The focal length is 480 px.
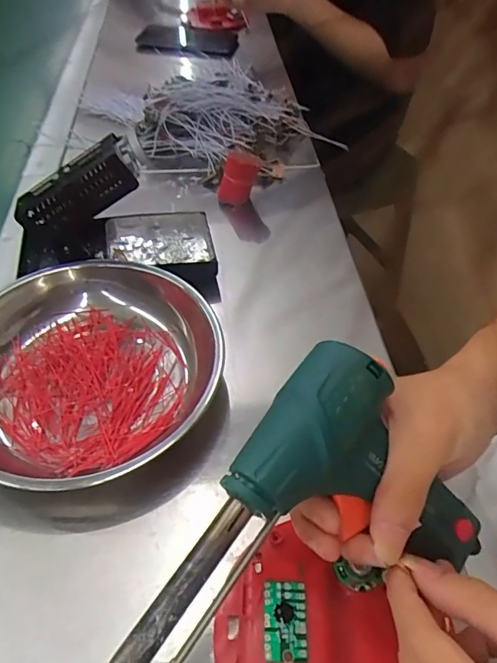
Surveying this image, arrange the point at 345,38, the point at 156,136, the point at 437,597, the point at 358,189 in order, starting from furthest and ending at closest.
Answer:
the point at 358,189, the point at 345,38, the point at 156,136, the point at 437,597

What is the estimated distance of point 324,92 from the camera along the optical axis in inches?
37.73

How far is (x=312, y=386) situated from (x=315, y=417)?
1.5 cm

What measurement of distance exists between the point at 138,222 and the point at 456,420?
33.4 cm

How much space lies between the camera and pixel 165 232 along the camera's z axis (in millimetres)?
458

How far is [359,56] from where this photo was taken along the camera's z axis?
93.8cm

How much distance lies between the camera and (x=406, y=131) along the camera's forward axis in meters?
1.003

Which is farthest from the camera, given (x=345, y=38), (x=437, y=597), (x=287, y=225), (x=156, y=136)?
(x=345, y=38)

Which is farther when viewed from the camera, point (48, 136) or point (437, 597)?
point (48, 136)

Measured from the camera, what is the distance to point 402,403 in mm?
249

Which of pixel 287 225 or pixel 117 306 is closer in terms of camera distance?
pixel 117 306

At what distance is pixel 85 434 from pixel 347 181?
2.856ft

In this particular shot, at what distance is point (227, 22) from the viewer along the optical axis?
87.0 centimetres

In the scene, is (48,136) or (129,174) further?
(48,136)

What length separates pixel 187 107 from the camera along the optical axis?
0.553 meters

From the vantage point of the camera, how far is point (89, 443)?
0.322 m

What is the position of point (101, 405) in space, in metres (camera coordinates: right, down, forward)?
(-0.104, 0.053, 0.340)

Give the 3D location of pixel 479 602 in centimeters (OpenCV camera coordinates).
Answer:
(9.5, 11.2, 20.0)

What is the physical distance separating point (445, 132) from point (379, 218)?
216 mm

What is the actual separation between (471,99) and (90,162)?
0.952 m

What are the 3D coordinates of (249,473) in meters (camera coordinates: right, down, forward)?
(0.000, 0.061, 0.208)

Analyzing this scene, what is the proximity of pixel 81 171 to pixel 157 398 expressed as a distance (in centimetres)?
17.7

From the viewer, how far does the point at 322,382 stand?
223mm
